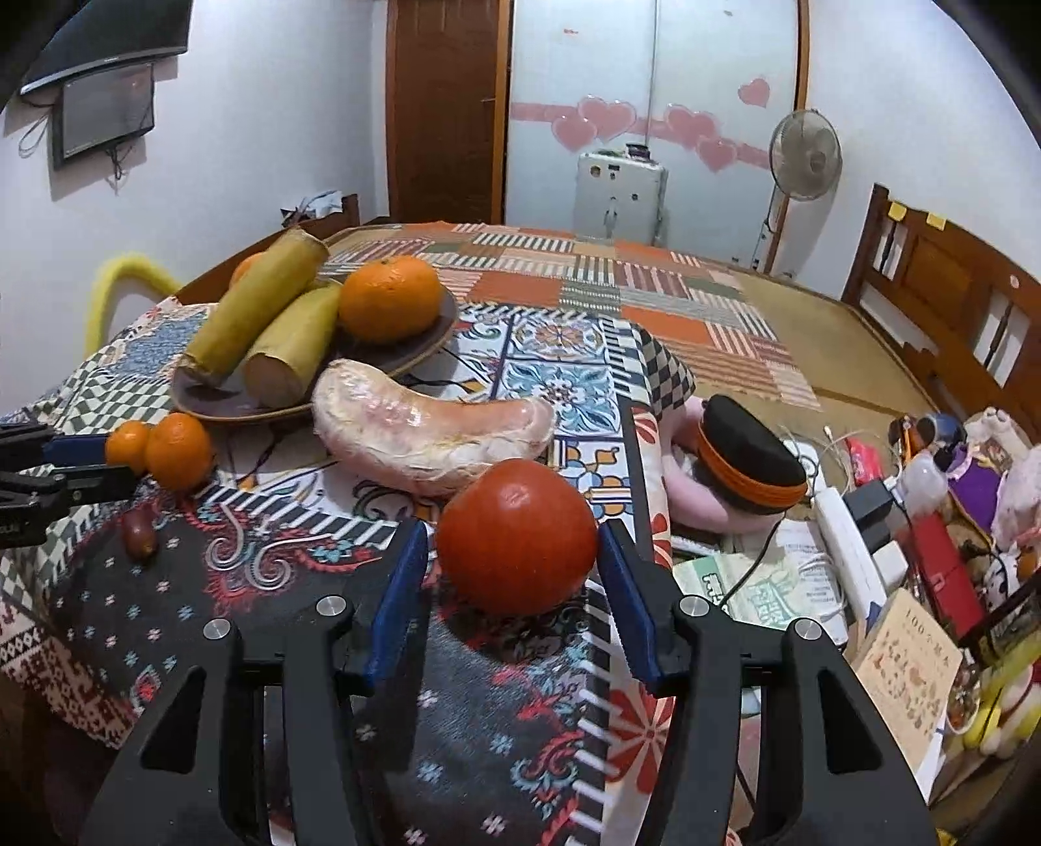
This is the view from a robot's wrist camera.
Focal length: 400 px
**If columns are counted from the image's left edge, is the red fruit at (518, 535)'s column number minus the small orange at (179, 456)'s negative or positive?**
positive

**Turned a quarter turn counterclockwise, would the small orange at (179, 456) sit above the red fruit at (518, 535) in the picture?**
no

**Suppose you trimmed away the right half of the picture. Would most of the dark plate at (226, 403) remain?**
yes

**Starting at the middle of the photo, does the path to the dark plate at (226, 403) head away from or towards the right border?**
away from

